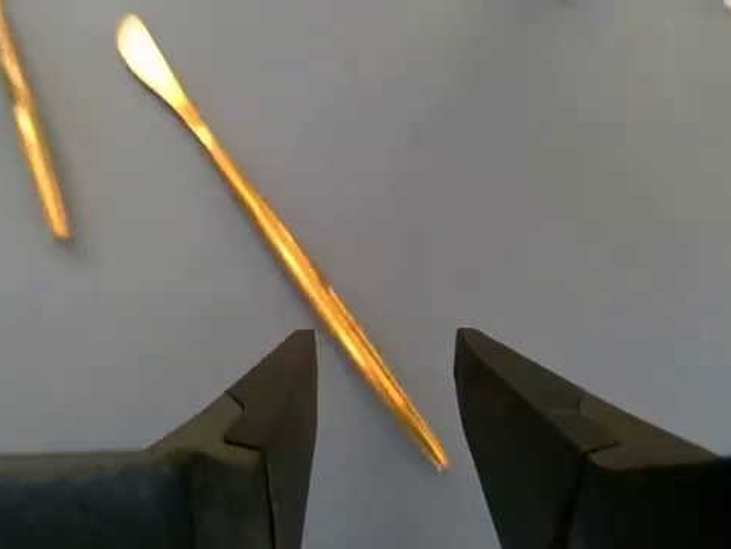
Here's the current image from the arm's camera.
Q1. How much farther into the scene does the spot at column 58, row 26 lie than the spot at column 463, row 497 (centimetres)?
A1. Estimated 7.9 centimetres.

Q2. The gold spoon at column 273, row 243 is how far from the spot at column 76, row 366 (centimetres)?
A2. Around 7.1 centimetres, point to point.

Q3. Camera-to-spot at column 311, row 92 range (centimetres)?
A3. About 21.6 centimetres from the camera.

